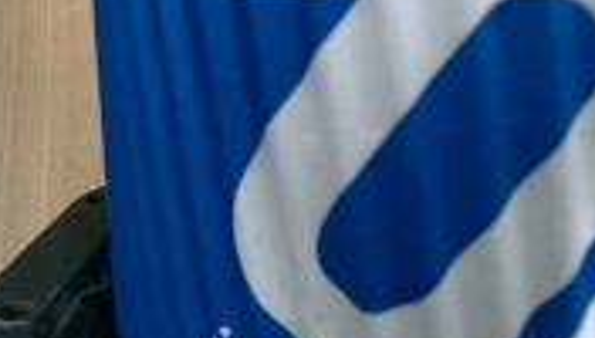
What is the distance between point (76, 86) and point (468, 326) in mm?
181

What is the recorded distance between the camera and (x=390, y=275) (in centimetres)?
4.9

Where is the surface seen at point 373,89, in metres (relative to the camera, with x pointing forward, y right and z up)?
(0.046, 0.005, 0.005)

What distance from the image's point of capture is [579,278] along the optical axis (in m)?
0.047

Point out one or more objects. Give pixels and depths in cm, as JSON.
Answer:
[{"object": "cup", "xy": [481, 187], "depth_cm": 4.6}]

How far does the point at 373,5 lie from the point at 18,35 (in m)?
0.197

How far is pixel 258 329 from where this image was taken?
54mm

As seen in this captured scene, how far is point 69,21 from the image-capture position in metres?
0.222

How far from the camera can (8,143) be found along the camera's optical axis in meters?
0.201

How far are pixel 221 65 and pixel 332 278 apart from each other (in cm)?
1.6

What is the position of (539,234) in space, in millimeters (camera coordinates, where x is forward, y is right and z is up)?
(46, 16, -4)

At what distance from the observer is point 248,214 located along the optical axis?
0.170 ft

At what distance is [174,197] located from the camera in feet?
0.183

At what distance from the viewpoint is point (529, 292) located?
47mm
